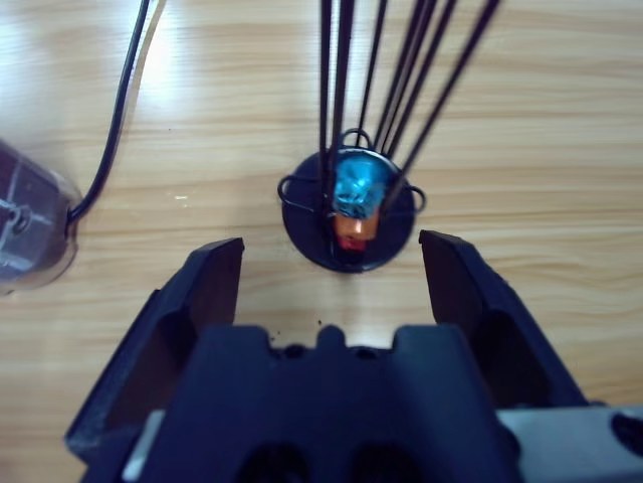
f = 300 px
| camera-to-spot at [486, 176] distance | 265 mm. |
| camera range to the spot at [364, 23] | 300 mm. |
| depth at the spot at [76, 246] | 232 mm. |
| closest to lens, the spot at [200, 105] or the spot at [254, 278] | The spot at [254, 278]. |
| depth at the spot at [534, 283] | 244 mm. |
